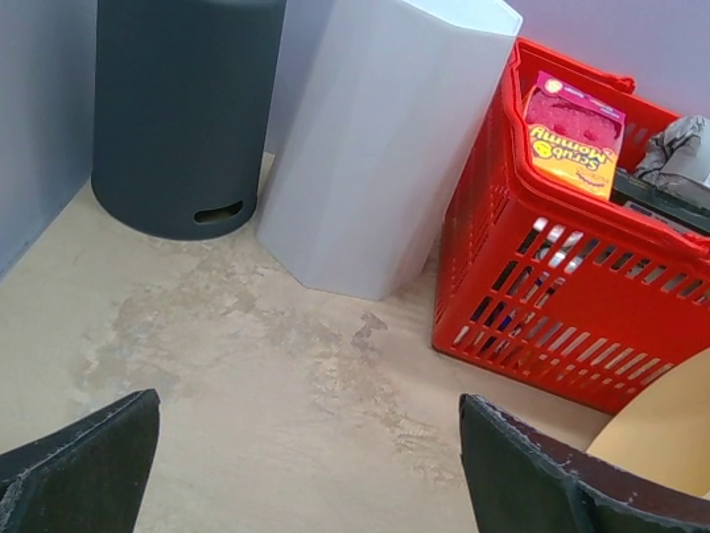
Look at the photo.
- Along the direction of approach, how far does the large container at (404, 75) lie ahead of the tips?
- 34.4 centimeters.
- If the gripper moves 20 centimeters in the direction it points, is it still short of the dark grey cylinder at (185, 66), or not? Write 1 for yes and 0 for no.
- 1
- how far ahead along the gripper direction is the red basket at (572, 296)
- 23.7 centimeters.
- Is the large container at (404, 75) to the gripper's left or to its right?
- Right.
